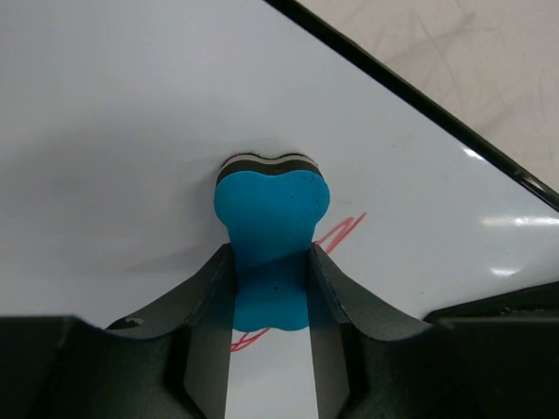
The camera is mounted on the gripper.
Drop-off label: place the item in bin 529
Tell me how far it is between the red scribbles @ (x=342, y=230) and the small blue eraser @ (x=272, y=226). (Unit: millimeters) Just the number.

38

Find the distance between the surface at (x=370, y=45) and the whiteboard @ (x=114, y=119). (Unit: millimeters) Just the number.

242

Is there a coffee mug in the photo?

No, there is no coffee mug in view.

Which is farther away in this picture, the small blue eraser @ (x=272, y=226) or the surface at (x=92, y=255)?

surface at (x=92, y=255)

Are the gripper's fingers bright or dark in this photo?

Very dark

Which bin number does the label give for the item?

Bin 529

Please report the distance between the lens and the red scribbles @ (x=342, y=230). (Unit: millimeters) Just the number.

154

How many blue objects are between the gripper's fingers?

One

